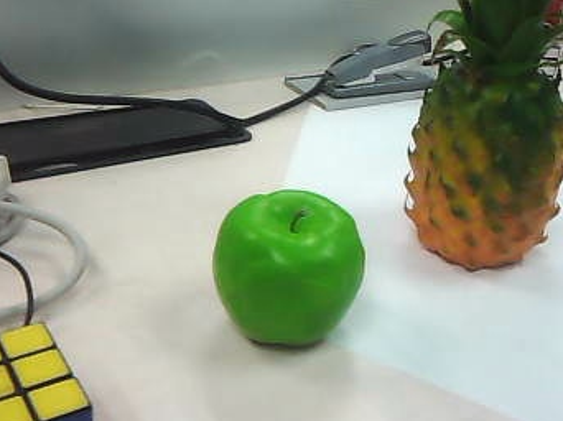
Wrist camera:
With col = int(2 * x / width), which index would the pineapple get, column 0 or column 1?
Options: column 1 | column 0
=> column 1
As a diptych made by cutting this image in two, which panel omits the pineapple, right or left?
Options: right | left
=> left
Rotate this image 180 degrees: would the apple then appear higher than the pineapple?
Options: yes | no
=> yes
